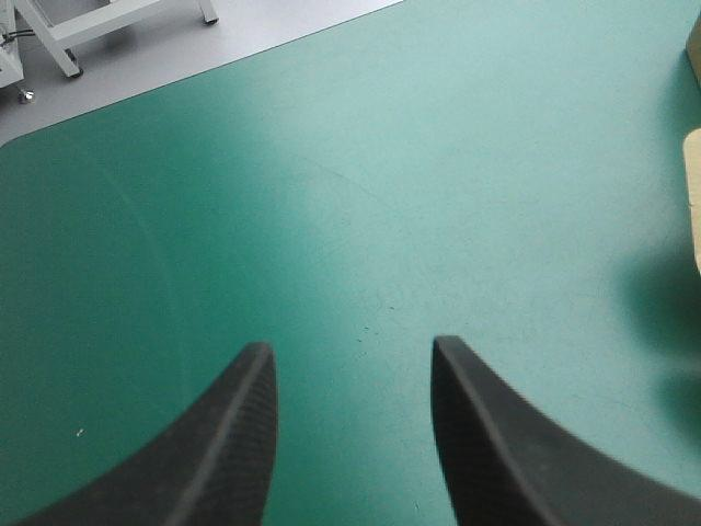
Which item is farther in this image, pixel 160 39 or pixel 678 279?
pixel 160 39

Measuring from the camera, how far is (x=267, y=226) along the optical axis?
55.8 cm

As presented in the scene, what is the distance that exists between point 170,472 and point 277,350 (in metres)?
0.420

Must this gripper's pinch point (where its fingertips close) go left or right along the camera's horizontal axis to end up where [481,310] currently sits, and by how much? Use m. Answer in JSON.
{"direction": "right", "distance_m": 0.116}

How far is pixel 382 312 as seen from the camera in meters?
0.487

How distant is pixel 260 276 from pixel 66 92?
2.152 meters

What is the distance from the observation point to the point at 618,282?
1.524 ft

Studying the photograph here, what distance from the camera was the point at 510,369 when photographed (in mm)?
442

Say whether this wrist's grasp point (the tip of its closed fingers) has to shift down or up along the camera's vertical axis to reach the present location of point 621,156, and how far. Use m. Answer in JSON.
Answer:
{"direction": "up", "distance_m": 0.109}

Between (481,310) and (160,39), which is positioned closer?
(481,310)

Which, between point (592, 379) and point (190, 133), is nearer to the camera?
point (592, 379)

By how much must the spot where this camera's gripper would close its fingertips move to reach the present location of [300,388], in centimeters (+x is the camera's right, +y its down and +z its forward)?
(-4.0, 9.8, 34.2)

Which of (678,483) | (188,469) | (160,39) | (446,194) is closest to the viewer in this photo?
(188,469)

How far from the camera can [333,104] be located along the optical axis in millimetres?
638

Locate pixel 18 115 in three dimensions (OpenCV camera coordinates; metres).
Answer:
(-1.344, -0.494, 2.243)

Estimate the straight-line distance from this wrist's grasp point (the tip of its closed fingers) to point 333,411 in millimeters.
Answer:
347

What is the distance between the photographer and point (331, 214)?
21.82 inches

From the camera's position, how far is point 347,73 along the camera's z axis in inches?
26.03

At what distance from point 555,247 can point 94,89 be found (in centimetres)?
224.1

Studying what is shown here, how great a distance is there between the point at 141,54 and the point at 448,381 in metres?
2.547

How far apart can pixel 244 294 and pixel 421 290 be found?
16.8 cm

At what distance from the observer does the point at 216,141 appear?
0.635 metres

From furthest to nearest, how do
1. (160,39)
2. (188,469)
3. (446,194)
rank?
1. (160,39)
2. (446,194)
3. (188,469)

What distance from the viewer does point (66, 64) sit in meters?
2.287

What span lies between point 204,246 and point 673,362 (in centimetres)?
43.0

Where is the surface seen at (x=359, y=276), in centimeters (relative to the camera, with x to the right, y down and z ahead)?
(1.3, 3.8, 51.1)

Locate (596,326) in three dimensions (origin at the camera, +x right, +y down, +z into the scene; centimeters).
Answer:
(20.5, 7.4, 44.8)
